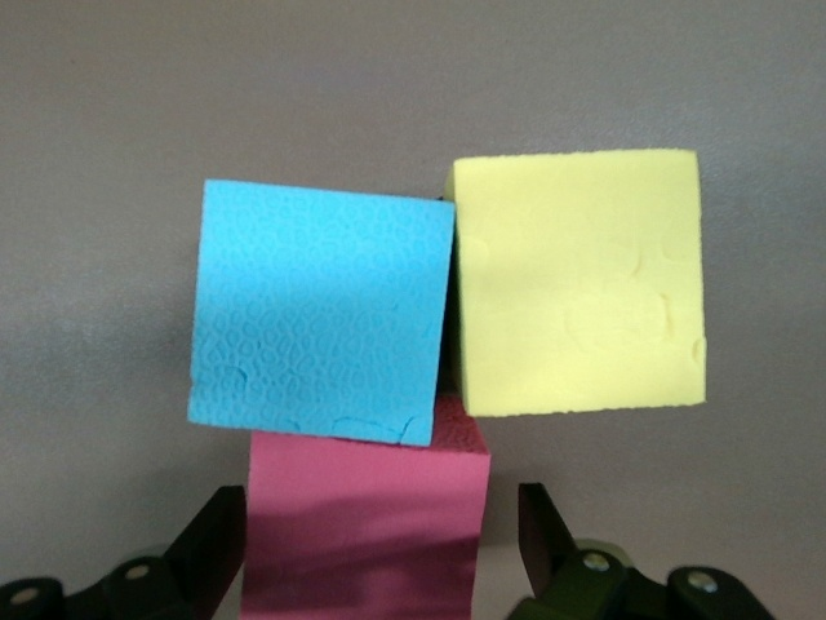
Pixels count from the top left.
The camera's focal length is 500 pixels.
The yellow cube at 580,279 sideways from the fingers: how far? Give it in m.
The sideways correction needed to align the end effector with the yellow cube at 580,279 is 0.049 m right.

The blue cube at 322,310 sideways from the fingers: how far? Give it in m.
The sideways correction needed to align the end effector with the blue cube at 322,310 is 0.011 m left.

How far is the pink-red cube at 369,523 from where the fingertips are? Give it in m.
Right now, the pink-red cube at 369,523 is 0.043 m from the gripper tips.

